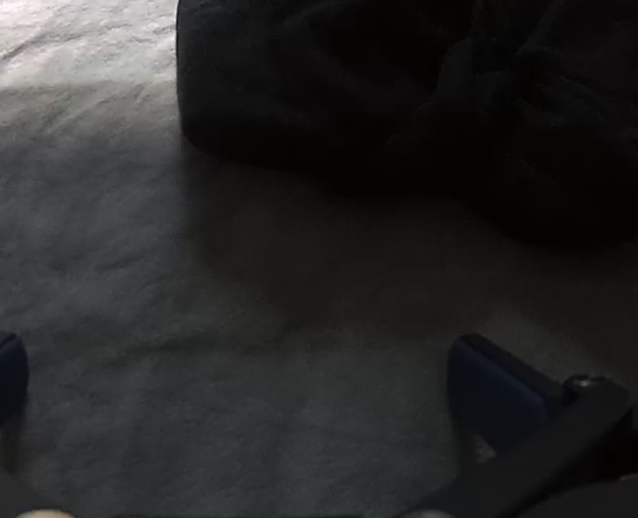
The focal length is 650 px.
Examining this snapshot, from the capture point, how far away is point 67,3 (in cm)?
22.5

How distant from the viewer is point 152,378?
0.147 metres

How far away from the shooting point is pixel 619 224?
0.165 metres

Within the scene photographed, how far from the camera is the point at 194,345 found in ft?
0.499

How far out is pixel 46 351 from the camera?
147 millimetres

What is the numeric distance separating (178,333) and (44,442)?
0.041 meters

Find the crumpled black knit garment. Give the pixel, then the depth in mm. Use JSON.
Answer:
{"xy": [460, 58], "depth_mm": 177}

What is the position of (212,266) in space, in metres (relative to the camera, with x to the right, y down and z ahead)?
(-0.027, 0.002, 0.165)

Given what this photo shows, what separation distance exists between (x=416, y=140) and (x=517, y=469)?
0.105 metres

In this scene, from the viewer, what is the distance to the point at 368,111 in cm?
16.6

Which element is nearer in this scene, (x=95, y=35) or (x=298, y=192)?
(x=298, y=192)

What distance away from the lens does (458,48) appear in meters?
0.182

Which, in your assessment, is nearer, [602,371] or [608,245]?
[602,371]

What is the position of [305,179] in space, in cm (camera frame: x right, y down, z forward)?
(-0.4, -2.2, 18.2)

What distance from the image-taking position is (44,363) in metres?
0.145

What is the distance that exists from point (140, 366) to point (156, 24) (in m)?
0.133

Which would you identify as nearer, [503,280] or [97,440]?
[97,440]

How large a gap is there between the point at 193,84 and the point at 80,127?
0.041m
